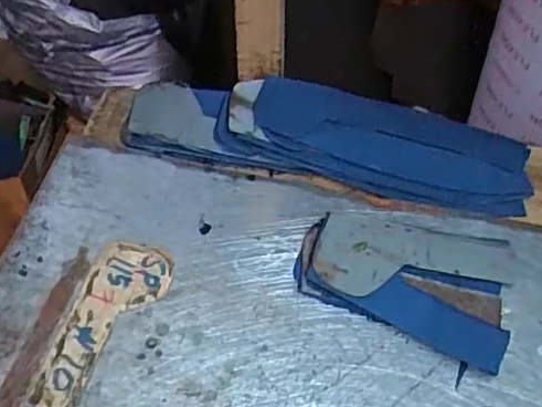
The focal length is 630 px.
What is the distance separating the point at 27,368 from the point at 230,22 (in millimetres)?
1024

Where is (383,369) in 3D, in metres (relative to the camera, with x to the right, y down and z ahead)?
(0.073, 0.107, 0.405)

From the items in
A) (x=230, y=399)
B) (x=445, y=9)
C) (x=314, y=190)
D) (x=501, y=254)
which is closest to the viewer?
(x=230, y=399)

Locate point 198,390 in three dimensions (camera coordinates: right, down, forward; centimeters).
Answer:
(-4.6, 11.8, 39.8)

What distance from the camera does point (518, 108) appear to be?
0.808m

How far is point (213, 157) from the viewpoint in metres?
0.509

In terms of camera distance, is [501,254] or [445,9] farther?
[445,9]

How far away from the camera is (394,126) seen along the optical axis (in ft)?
1.616

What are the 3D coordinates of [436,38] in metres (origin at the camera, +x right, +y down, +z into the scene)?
(0.341, -0.340, 1.298)

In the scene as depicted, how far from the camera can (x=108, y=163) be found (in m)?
0.506

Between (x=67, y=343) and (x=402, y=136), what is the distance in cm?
28.7

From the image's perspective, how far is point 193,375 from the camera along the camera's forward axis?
404 millimetres

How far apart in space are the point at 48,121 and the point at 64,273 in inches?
42.33

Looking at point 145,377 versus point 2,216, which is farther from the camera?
point 2,216

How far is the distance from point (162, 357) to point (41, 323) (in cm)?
8.7

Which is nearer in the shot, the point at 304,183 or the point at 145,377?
the point at 145,377

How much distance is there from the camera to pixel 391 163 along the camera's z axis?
485 millimetres

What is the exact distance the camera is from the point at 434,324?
417 millimetres

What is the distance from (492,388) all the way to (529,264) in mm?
97

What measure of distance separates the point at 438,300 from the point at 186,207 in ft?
0.650

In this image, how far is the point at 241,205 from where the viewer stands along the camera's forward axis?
19.10 inches

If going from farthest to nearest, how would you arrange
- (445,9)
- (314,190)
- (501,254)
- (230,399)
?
(445,9), (314,190), (501,254), (230,399)

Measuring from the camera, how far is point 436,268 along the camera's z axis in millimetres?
439
